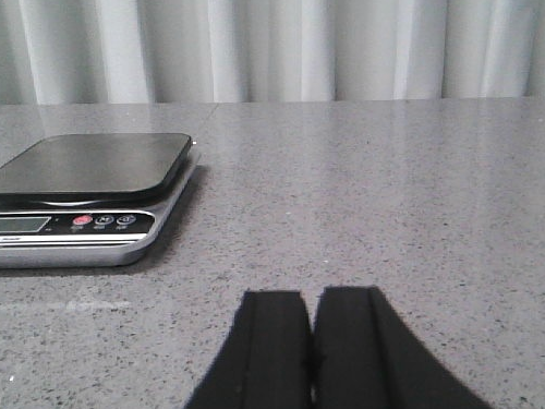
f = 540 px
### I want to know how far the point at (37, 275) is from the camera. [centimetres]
35.1 cm.

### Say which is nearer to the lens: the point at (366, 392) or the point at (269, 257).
The point at (366, 392).

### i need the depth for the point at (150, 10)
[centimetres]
76.1 cm.

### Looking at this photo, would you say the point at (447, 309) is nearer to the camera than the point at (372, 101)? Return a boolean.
True

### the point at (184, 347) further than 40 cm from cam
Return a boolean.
False

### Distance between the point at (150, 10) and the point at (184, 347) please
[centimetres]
60.9 cm.

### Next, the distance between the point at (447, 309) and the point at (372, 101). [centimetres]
51.3 cm.

